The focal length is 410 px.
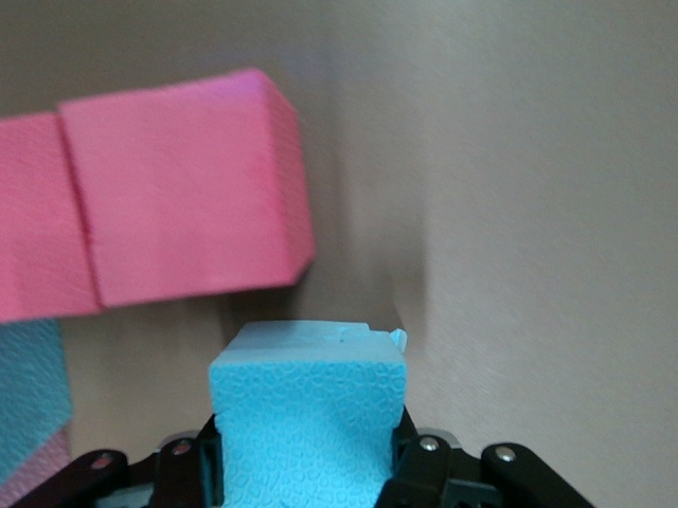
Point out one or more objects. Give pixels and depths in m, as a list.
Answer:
- blue cube (307,418): 0.124 m

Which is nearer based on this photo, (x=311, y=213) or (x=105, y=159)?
(x=105, y=159)

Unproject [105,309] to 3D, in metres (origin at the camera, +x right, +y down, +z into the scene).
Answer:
(-0.109, 0.025, 0.188)

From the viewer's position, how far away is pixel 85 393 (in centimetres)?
19.4

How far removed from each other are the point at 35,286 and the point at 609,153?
0.213 m

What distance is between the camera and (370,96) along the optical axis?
0.549 ft

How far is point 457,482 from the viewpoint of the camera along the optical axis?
102 millimetres

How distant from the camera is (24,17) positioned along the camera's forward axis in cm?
17.1

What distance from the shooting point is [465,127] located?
167mm

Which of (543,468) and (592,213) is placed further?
(592,213)

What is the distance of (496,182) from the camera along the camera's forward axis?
169mm

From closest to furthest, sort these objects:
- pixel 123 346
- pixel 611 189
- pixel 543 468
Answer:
pixel 543 468, pixel 611 189, pixel 123 346

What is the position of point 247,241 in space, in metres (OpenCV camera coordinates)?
(-0.027, -0.004, 0.120)

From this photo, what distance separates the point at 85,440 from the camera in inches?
7.78

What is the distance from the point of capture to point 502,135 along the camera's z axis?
0.166m

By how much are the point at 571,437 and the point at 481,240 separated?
99mm

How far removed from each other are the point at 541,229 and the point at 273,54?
0.133 m

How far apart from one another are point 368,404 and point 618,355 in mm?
124
